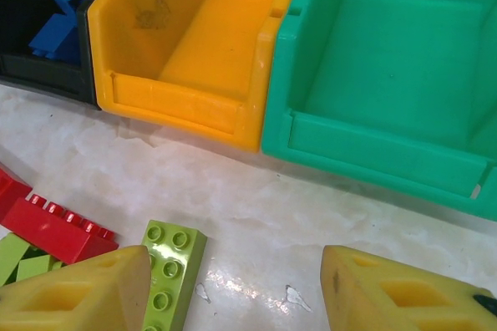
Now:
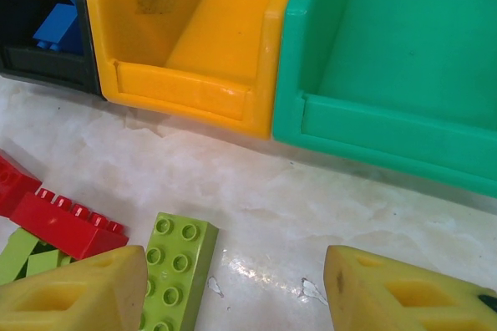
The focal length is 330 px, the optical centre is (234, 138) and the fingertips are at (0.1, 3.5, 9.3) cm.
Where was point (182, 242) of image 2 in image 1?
[173, 249]
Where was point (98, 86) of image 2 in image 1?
[94, 96]
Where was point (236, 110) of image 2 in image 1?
[228, 124]
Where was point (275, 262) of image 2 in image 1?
[260, 270]
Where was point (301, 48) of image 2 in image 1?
[290, 69]
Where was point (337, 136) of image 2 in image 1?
[322, 152]
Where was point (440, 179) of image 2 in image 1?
[415, 193]
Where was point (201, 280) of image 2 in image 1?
[189, 286]
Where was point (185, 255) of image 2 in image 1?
[175, 261]
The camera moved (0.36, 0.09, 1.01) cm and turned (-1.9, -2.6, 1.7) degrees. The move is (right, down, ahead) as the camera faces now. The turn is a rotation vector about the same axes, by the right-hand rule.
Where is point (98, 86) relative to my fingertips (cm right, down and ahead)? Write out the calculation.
Match in image 1: (94, 96)
Lens distortion: small
Corrected for the turn = (94, 96) rotated by (1.9, 2.6, -1.7) degrees = (109, 90)
Disparity in x = 109 - 98 = 11 px
Pixels from centre = 109 - 234 = -125 px
Depth = (focal length · move right - pixels from centre · move ahead) / disparity = (330 · 0.36 - (-125) · 1.01) / 11 = (118.8 - (-126.25)) / 11 = 245.05 / 11 = 22.3 cm
Right of the camera = (x - centre x) · depth / focal length = (98 - 234) · 22.3 / 330 = -9.2 cm
Down from the camera = (y - centre y) · depth / focal length = (86 - 138) · 22.3 / 330 = -3.5 cm
Offset = (right, down, depth) - fingertips = (-9.2, -3.5, 22.3) - (0.1, 3.5, 9.3) = (-9.3, -7.0, 13.0) cm
Between the fingers? no
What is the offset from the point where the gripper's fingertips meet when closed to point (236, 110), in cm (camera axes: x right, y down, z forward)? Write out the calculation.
Match in image 1: (228, 124)
Lens distortion: small
Corrected for the turn = (228, 124) rotated by (1.9, 2.6, -1.7) degrees = (242, 113)
Disparity in x = 242 - 236 = 6 px, too small to triangulate
Depth by eye ≈ 18.1 cm
Right of the camera = (x - centre x) · depth / focal length = (236 - 234) · 18.1 / 330 = 0.1 cm
Down from the camera = (y - centre y) · depth / focal length = (110 - 138) · 18.1 / 330 = -1.5 cm
Offset = (right, down, depth) - fingertips = (0.1, -1.5, 18.1) - (0.1, 3.5, 9.3) = (0.0, -5.0, 8.8) cm
Between the fingers? no
